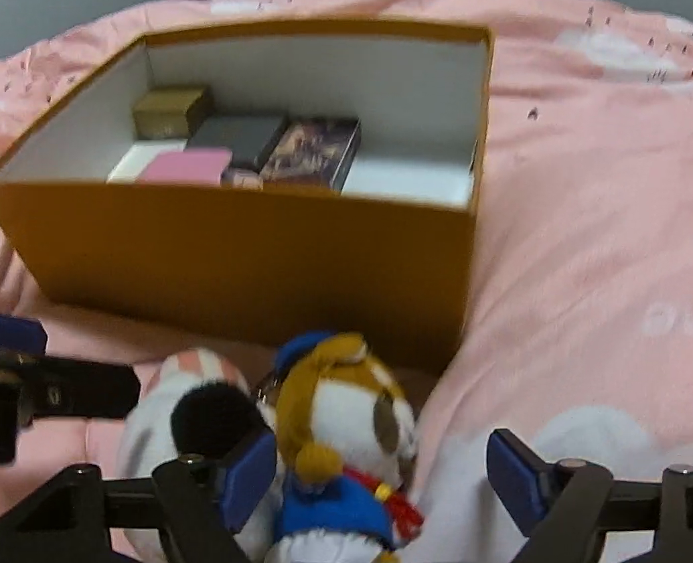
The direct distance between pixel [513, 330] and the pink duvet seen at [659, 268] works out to seven centimetres.
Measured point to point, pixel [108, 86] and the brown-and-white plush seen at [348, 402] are thirty-three centimetres apart.
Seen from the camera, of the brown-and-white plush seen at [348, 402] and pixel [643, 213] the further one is pixel [643, 213].
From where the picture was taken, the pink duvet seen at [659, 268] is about nineteen centimetres away.
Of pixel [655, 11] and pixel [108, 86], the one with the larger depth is pixel [655, 11].
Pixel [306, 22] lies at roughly thirty-four centimetres from the camera.
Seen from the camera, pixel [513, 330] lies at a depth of twenty-one centimetres.
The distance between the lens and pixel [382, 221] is nineteen centimetres.
